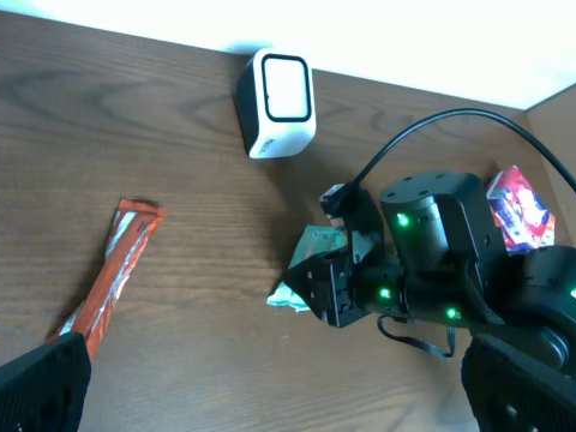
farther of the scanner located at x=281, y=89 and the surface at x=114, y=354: the scanner located at x=281, y=89
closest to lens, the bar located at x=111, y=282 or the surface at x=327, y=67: the bar located at x=111, y=282
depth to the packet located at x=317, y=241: 490 millimetres
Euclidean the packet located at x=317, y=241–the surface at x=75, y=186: 283 millimetres
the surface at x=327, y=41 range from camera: 587 millimetres
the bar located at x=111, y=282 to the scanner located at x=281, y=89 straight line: 302 millimetres
